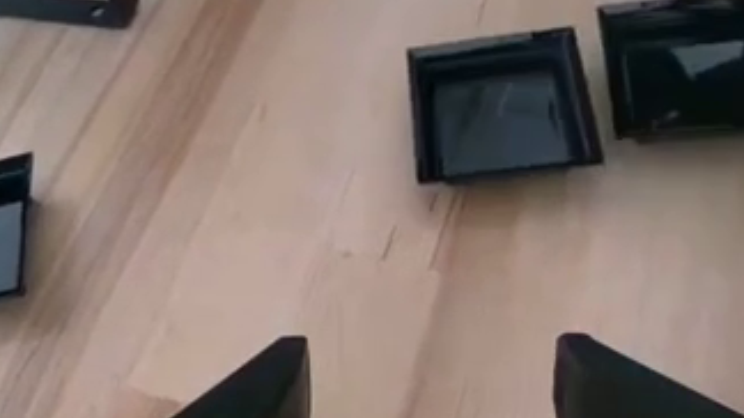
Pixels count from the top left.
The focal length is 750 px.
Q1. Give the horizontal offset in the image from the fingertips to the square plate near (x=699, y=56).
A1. Right by 10.7cm.

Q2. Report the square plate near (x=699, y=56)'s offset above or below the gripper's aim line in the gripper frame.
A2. Up by 2.9cm.

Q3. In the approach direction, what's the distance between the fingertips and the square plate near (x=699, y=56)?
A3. Roughly 17.8cm.

